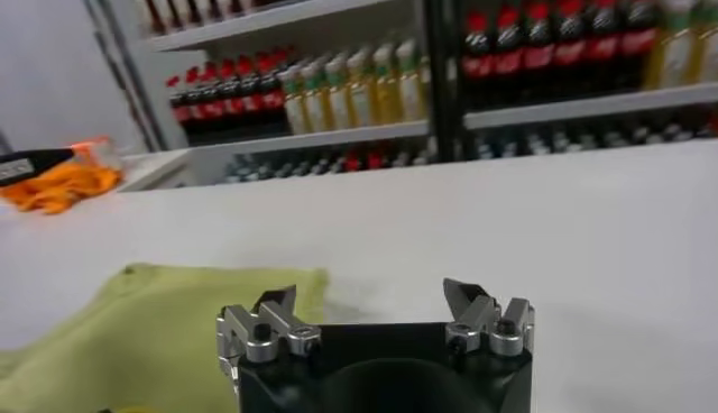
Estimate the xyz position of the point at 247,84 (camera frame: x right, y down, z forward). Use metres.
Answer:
(-0.361, -0.393, 1.154)

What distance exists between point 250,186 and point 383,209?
0.28 meters

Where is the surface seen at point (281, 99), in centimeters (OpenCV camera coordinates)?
(-25.4, -34.5, 114.8)

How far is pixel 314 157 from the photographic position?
140.1 centimetres

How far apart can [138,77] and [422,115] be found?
1618 mm

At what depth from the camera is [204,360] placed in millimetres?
309

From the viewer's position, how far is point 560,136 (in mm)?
1082

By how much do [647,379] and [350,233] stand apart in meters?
0.31

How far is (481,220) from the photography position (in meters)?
0.43

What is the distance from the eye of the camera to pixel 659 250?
0.33 meters

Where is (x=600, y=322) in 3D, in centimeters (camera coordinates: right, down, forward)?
(18.0, 8.5, 28.0)

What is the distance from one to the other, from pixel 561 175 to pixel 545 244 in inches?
6.17

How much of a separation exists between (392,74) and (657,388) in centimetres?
96.0

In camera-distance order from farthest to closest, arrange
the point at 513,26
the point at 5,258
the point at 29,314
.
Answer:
the point at 513,26 → the point at 5,258 → the point at 29,314

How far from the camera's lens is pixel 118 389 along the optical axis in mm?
299

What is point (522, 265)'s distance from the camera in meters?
0.35

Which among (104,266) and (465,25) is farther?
(465,25)

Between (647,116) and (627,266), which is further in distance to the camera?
(647,116)

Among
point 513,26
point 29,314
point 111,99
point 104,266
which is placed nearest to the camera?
point 29,314

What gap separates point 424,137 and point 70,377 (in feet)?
3.64

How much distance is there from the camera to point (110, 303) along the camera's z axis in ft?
1.32

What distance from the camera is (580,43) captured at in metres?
0.89

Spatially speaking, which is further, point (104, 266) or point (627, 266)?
point (104, 266)
